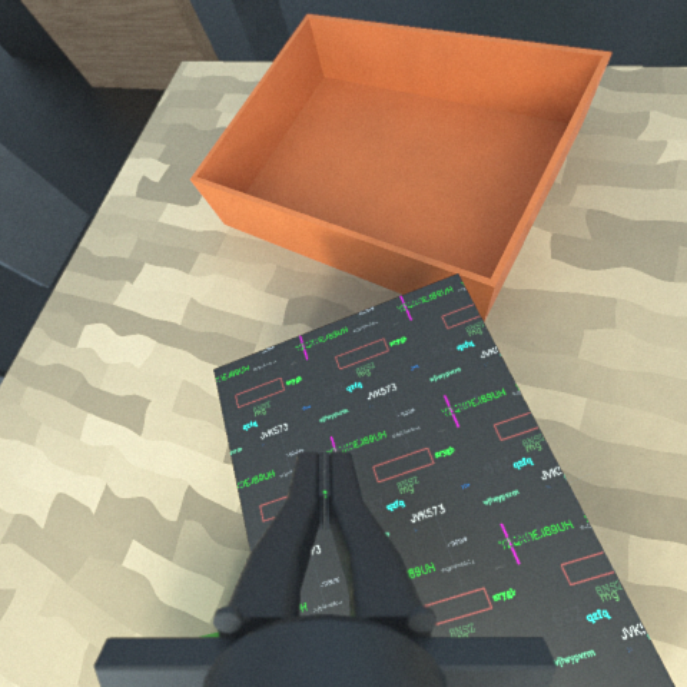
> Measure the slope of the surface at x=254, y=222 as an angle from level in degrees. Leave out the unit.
90
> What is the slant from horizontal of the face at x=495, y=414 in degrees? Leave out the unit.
0
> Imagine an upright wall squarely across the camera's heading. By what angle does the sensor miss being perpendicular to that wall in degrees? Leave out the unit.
23
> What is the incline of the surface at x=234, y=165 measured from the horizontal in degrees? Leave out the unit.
90
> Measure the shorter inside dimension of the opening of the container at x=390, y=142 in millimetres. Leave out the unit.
180
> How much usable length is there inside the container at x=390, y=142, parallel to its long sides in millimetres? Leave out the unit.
237
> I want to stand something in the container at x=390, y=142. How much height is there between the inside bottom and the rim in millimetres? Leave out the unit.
56
